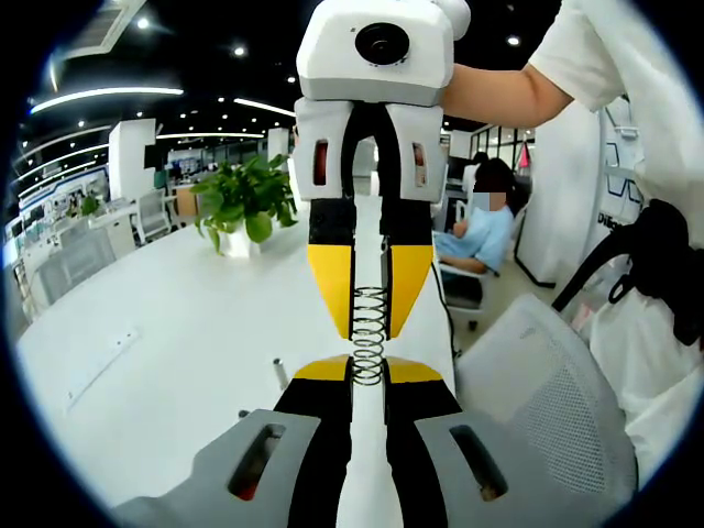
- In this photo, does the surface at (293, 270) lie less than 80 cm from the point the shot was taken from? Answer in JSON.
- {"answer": true}
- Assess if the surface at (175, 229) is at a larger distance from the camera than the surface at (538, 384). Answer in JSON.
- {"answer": true}
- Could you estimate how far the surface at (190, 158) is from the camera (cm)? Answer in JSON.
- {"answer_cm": 465.9}
